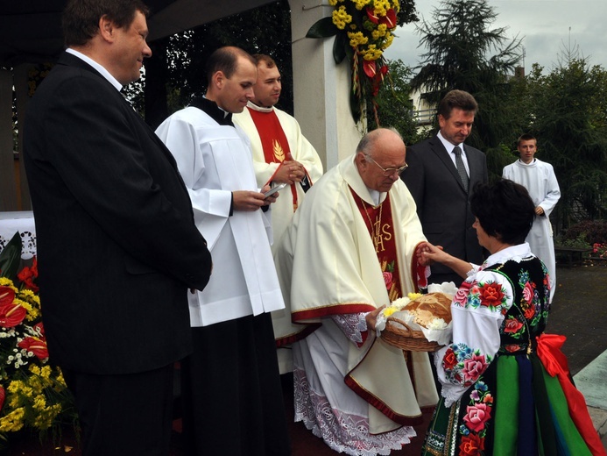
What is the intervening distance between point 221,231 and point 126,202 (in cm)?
123

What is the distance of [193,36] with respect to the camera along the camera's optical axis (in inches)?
347

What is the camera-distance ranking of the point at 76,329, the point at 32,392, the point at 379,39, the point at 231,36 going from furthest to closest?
the point at 231,36 → the point at 379,39 → the point at 32,392 → the point at 76,329

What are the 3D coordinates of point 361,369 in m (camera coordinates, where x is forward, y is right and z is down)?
(3.55, 0.33, 0.80)

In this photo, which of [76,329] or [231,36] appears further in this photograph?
[231,36]

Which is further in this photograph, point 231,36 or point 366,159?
point 231,36

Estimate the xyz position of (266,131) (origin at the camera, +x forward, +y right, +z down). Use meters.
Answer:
(4.26, -0.25, -0.65)

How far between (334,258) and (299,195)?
0.93 metres

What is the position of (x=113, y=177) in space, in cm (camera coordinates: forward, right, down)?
(179, -54, -14)

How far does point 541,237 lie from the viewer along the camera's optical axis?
8.11 meters

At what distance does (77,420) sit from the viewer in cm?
355

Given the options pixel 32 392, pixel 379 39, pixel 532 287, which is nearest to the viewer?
pixel 532 287

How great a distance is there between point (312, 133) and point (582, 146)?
41.3 feet

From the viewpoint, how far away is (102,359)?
1.89 m

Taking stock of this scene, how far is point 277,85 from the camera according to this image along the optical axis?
4.16 m

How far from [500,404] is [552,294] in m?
4.95

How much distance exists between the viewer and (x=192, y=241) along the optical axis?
197 cm

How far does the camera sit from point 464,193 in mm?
4741

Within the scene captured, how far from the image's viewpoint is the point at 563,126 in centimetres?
1575

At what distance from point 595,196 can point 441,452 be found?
1448 cm

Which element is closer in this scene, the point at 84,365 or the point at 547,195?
the point at 84,365

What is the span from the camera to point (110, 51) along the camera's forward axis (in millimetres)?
1999

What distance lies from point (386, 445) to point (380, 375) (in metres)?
0.41
